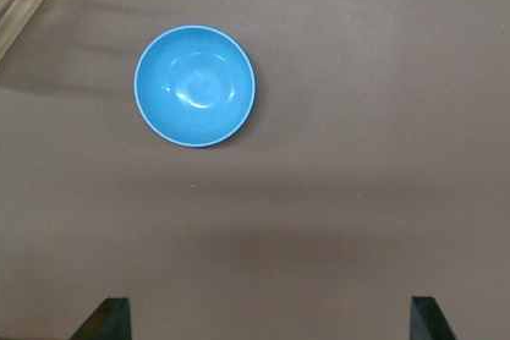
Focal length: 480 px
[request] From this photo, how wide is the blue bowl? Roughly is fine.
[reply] 0.14 metres
